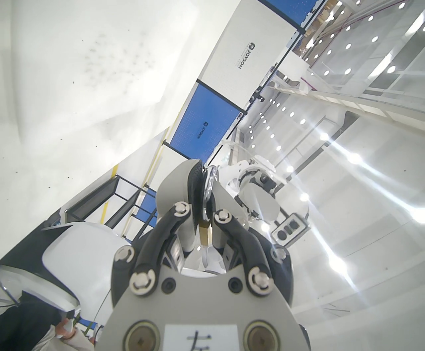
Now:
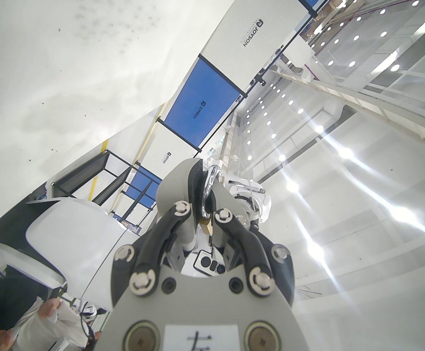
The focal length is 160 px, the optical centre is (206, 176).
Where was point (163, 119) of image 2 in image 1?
[169, 141]
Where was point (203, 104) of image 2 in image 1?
[205, 124]
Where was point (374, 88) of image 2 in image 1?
[373, 92]
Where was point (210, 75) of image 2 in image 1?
[210, 97]
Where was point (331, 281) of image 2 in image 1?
[358, 295]
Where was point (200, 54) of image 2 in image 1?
[198, 80]
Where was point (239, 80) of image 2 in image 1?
[237, 99]
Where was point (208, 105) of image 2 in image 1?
[211, 125]
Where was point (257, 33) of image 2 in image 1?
[250, 55]
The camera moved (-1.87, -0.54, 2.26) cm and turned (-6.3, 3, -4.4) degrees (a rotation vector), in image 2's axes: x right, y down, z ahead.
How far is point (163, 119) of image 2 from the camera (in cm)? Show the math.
In image 1: (169, 141)
Lens distortion: small
Corrected for the turn = (169, 141) rotated by (6.3, -3, 4.4) degrees = (162, 118)
Disparity in x = 162 - 163 = -1 px, too small to triangulate
Estimated depth ~ 378.9 cm
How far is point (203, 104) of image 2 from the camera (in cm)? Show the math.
In image 1: (205, 124)
Lens distortion: small
Corrected for the turn = (205, 124) rotated by (6.3, -3, 4.4) degrees = (201, 103)
Disparity in x = 201 - 203 = -2 px, too small to triangulate
Estimated depth ~ 336.0 cm
